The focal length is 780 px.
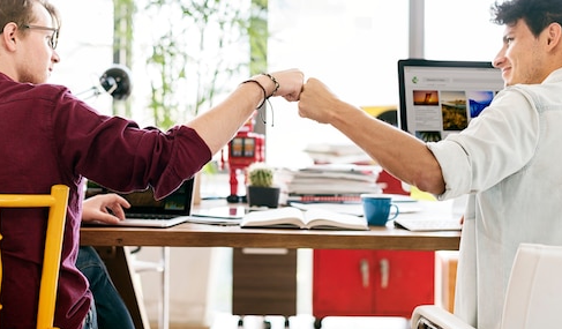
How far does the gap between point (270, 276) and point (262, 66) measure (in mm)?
1300

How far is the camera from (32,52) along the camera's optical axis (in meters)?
1.64

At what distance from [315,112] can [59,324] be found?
2.38 feet

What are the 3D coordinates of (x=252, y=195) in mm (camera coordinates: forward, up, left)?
(2566, -102, 95)

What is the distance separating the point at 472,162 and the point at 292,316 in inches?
112

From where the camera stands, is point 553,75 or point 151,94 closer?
point 553,75

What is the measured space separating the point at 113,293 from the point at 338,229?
63 centimetres

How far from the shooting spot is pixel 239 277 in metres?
3.94

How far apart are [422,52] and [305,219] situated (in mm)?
2987

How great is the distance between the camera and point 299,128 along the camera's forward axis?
4734 millimetres

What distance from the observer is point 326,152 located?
3804mm

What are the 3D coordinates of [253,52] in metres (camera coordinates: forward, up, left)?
(4.53, 0.65, 0.16)

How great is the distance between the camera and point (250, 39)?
451 cm

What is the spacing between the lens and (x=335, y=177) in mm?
2857

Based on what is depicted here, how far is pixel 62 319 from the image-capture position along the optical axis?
158 cm

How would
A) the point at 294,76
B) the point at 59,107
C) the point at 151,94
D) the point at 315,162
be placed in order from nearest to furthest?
the point at 59,107
the point at 294,76
the point at 315,162
the point at 151,94

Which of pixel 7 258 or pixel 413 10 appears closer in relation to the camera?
pixel 7 258

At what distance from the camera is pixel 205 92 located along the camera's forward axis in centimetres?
445

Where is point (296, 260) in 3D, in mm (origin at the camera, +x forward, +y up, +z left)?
(3926, -480, -75)

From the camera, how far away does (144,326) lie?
2.61 metres

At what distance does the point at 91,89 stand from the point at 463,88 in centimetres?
133

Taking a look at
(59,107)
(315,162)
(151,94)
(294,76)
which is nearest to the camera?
(59,107)

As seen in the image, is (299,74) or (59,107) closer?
(59,107)
